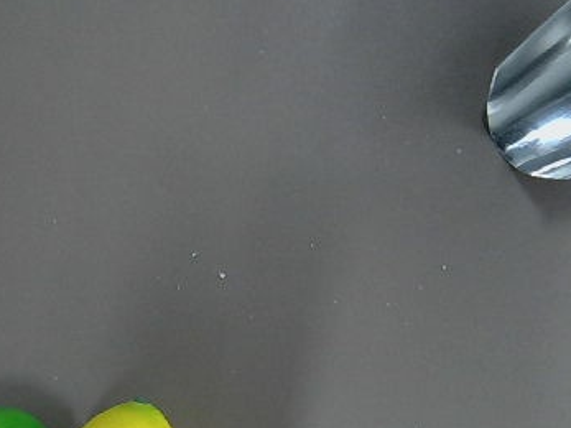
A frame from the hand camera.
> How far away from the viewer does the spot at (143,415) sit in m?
Roughly 0.368 m.
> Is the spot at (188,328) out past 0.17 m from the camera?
Yes
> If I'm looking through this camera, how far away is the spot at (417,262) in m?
I'd say 0.405 m.
